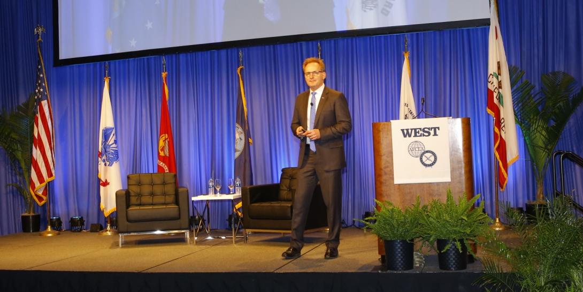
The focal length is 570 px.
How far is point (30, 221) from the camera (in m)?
8.117
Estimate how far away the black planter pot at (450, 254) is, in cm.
371.1
